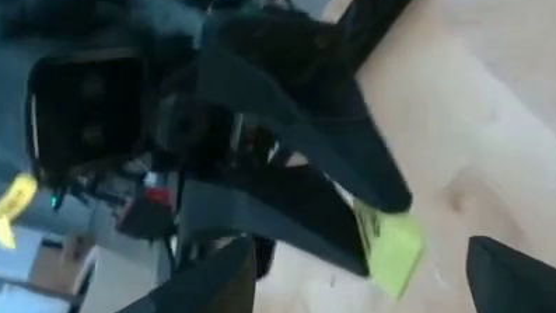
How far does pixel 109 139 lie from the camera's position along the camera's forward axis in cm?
17.7

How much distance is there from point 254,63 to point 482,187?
0.191 meters

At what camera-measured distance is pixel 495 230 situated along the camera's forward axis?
0.253m

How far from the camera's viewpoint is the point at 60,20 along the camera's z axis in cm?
17.1

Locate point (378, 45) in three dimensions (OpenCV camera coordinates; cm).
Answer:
(10.4, -11.3, 46.3)

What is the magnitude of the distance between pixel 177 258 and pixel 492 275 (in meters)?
0.145

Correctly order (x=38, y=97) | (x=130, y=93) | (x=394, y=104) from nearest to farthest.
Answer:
1. (x=38, y=97)
2. (x=130, y=93)
3. (x=394, y=104)

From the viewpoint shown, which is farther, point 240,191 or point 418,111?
point 418,111

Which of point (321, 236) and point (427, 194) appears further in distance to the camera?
point (427, 194)

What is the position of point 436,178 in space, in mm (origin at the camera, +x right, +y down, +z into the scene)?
(113, 16, 314)

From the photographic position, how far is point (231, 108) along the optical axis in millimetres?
156

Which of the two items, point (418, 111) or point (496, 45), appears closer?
point (496, 45)

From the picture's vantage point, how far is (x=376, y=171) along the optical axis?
132 mm

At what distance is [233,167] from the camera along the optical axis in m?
0.189

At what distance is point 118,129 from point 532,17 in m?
0.273

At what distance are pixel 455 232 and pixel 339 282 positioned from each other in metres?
0.118

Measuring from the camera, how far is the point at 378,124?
40.5cm

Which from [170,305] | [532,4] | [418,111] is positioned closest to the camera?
[170,305]

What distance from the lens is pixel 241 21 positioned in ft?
0.494

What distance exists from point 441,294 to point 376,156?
0.171 meters

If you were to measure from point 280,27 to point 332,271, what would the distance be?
26.4cm

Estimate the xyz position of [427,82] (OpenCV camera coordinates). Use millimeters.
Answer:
(124, -61, 367)

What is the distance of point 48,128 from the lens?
0.160 m
